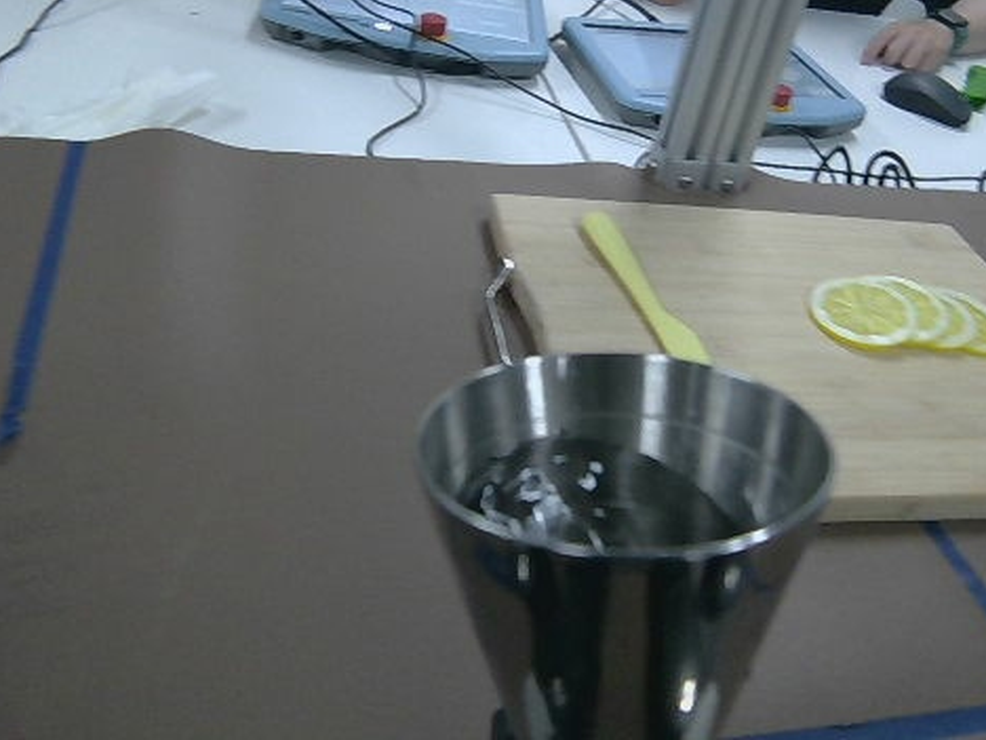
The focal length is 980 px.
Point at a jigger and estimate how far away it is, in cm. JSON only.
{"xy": [618, 633], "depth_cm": 10.2}
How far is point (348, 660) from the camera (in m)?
0.345
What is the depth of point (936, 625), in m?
0.409
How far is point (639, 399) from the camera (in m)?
0.141
